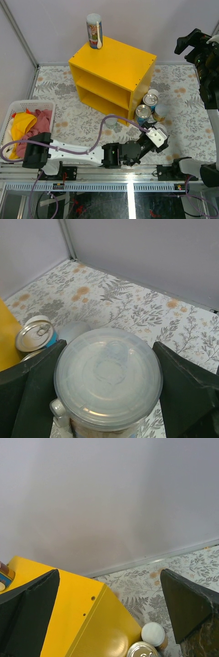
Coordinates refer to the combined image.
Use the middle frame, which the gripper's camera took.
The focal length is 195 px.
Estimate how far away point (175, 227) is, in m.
0.507
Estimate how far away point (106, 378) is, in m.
0.111
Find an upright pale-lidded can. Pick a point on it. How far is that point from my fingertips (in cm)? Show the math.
Where the fingertips would meet: pixel (107, 345), depth ≈ 14.9 cm
Upright pale-lidded can: pixel (107, 368), depth ≈ 11.6 cm
Ahead = object depth − fingertip depth = 11.6 − 14.9 = -3.3 cm
Right of the fingertips ≈ 0.1 cm
Down from the fingertips ≈ 1.0 cm
Total distance = √(ahead² + right² + down²) = √((-3.3)² + 0.1² + 1.0²) = 3.4 cm
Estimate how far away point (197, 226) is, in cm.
46.9
